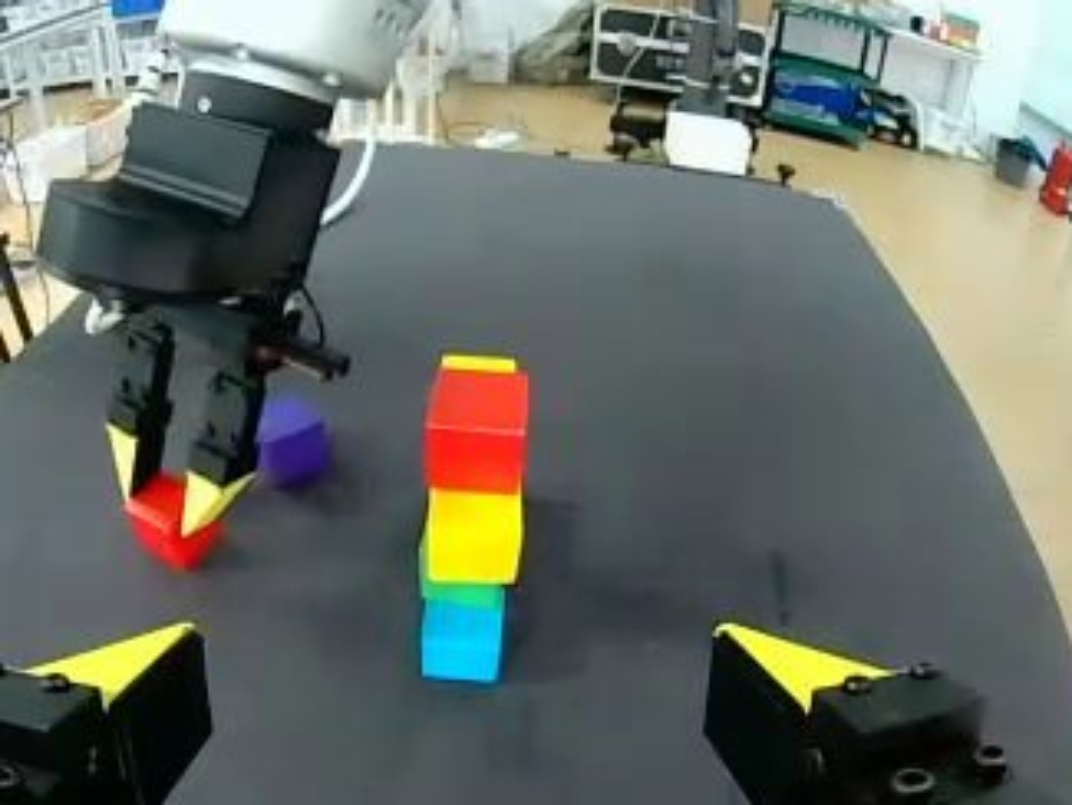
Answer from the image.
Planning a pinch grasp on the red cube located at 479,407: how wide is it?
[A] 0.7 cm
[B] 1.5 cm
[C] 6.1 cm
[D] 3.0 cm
[D]
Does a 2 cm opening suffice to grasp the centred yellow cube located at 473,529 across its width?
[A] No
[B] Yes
[A]
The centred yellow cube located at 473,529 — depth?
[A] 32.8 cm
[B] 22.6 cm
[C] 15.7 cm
[B]
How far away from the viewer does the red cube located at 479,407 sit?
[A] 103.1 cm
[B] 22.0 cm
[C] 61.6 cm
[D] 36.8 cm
[B]
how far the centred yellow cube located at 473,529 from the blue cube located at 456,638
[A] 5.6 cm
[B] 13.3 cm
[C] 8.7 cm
[A]
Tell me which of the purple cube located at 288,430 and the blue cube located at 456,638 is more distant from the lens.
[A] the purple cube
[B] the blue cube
[A]
